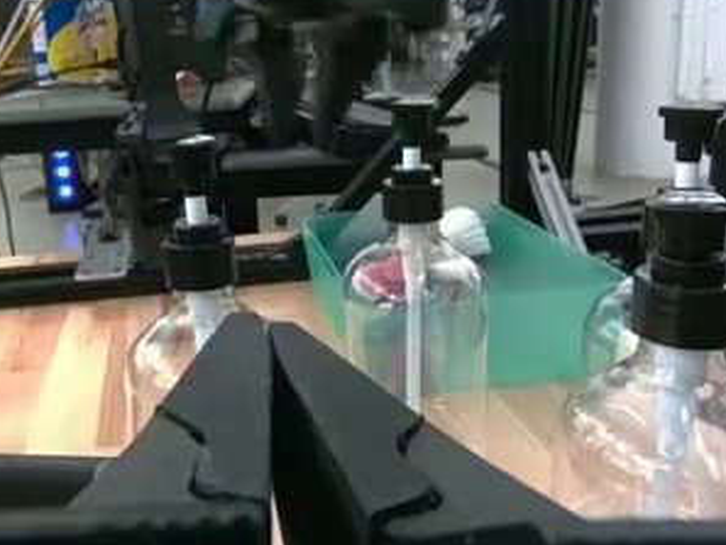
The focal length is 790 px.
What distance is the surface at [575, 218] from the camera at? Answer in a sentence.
From the viewpoint of this photo, the surface at [575, 218] is 854 millimeters away.
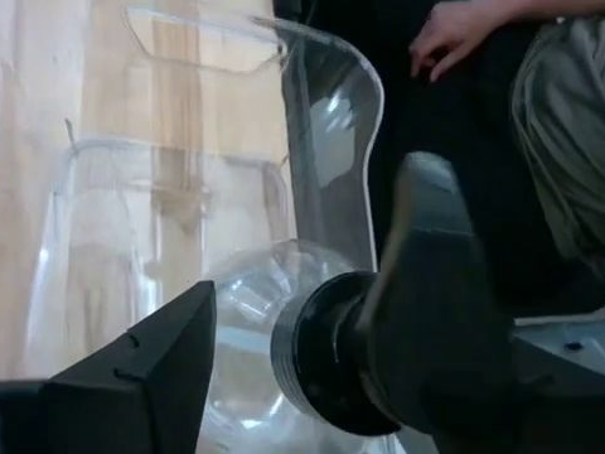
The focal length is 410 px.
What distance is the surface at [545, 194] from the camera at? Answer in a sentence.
From the viewpoint of this photo, the surface at [545, 194] is 651 millimeters away.
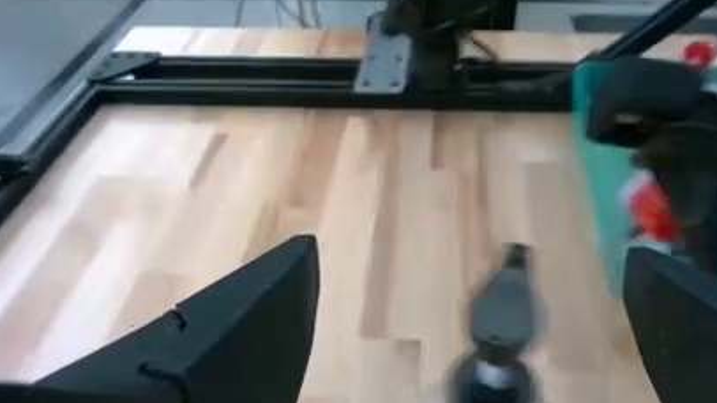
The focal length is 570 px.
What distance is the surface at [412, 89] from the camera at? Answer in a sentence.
From the viewpoint of this photo, the surface at [412, 89] is 637 millimeters away.
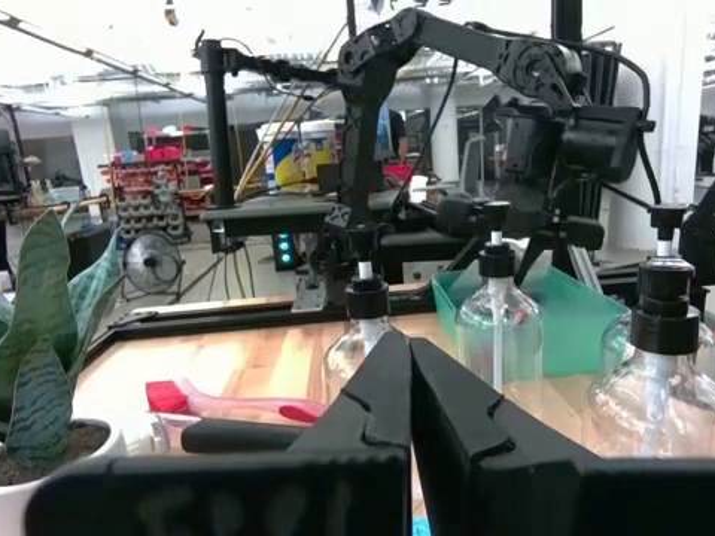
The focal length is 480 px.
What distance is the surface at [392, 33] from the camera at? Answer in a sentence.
From the viewpoint of this photo, the surface at [392, 33] is 615 millimeters away.
